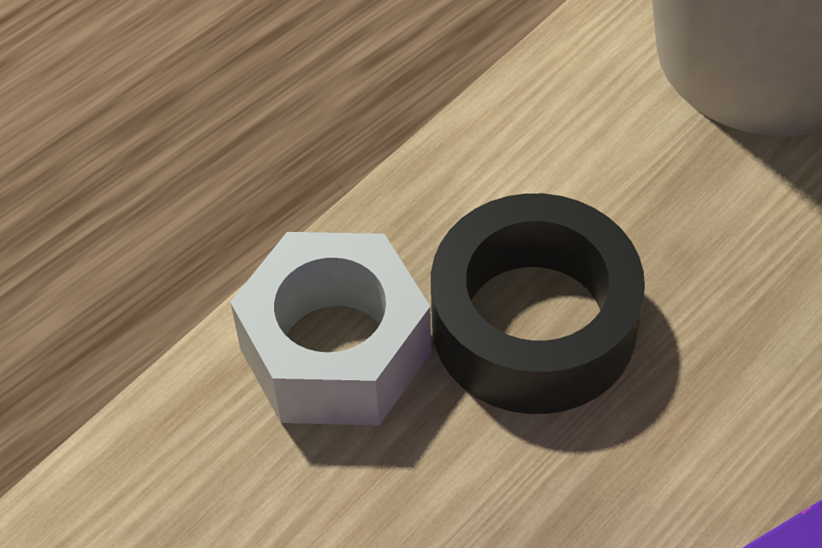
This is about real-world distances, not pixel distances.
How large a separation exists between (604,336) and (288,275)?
72 millimetres

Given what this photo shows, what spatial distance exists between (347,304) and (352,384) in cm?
3.6

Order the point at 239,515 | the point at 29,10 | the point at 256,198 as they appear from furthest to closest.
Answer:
the point at 29,10 → the point at 256,198 → the point at 239,515

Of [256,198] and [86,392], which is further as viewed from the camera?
[256,198]

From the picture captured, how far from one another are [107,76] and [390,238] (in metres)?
0.091

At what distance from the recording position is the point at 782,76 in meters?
0.390

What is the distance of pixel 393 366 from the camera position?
0.362m

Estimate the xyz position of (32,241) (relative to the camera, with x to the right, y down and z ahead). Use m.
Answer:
(-0.092, -0.008, 0.404)

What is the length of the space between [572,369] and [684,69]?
0.094 meters

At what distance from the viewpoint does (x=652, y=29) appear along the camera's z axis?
43.6cm

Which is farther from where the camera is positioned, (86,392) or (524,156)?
(524,156)

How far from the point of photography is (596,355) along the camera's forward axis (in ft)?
1.180

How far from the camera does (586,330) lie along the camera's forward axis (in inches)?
14.30

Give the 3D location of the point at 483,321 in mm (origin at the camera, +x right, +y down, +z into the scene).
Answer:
(16, 10, 365)

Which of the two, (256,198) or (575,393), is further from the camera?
(256,198)

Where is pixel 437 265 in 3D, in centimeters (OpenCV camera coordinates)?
(0.6, -0.2, 37.4)

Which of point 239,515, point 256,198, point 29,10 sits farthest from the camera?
point 29,10

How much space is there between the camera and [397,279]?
1.215 feet

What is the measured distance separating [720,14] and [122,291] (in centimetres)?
15.4

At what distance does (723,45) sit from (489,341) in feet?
0.302

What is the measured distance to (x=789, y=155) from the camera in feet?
1.353

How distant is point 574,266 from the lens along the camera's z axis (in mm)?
390

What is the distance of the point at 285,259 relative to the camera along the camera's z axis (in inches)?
14.72
